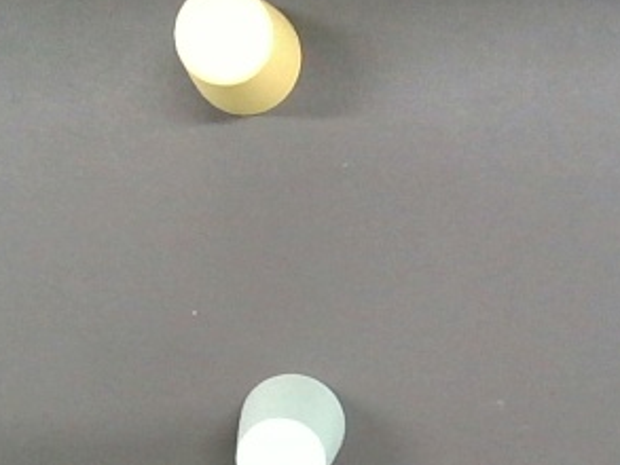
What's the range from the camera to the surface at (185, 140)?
~57.9 cm.

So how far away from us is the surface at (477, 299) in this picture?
~57.1 cm.

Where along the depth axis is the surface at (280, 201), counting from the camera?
~57.7 cm.

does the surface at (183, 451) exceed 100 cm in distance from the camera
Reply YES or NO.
NO.

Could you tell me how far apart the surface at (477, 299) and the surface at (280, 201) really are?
~15.4 cm.

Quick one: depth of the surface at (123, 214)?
~58.5 cm.

